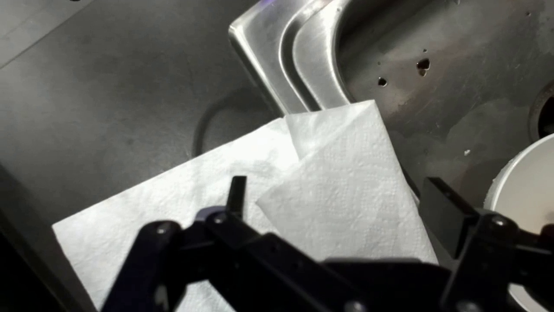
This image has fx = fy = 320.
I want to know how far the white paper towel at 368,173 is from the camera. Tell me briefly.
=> Looks like 185 millimetres.
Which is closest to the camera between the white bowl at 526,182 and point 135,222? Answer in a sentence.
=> That would be point 135,222.
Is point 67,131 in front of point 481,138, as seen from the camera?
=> yes
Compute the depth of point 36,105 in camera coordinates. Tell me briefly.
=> Depth: 198 millimetres.
